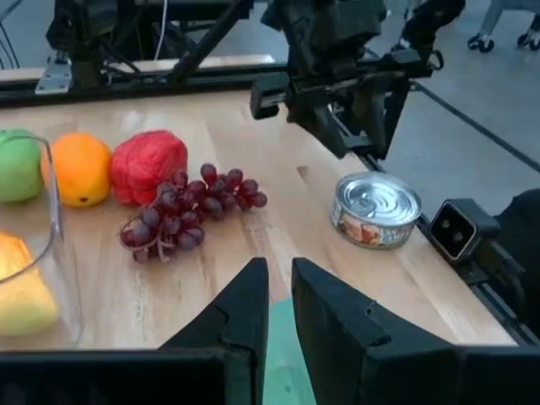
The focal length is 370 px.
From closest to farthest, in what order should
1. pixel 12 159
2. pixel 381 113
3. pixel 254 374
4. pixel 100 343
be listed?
pixel 254 374
pixel 100 343
pixel 12 159
pixel 381 113

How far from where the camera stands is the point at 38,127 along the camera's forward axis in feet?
1.674

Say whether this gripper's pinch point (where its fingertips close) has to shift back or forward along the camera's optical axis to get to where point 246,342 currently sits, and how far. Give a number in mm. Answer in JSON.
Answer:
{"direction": "back", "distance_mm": 50}

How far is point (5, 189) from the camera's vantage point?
1.149ft

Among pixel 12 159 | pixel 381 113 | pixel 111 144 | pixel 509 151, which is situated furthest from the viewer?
pixel 509 151

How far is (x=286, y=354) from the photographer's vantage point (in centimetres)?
28.0

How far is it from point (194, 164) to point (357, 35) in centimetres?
24.3

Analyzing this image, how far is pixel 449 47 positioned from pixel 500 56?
46.4 cm

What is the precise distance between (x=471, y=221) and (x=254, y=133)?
0.313 meters

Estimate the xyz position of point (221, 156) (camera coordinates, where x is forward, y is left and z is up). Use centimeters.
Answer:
(48.4, 6.6, 6.1)

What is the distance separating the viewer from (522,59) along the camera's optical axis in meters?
3.709

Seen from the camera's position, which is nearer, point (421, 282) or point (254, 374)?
point (254, 374)

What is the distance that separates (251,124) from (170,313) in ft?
1.121

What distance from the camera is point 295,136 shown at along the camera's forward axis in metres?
0.541

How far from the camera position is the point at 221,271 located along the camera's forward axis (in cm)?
33.7

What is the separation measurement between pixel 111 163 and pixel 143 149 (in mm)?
36

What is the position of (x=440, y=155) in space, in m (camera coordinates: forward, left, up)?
(2.240, -1.009, 0.278)

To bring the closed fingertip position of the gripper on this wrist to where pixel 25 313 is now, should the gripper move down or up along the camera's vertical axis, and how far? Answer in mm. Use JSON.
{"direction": "down", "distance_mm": 61}

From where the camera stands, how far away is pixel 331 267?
0.352 metres

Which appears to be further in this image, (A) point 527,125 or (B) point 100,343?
(A) point 527,125

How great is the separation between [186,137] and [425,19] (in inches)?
19.62

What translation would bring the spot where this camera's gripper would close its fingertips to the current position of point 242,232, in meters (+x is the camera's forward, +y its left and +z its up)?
(0.269, 0.032, -0.011)

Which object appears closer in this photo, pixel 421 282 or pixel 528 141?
pixel 421 282

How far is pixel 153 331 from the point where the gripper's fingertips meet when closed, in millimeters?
216

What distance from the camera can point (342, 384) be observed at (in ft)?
0.222

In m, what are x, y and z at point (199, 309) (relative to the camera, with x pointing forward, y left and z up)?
(0.304, 0.060, -0.091)

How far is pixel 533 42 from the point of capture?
3.876m
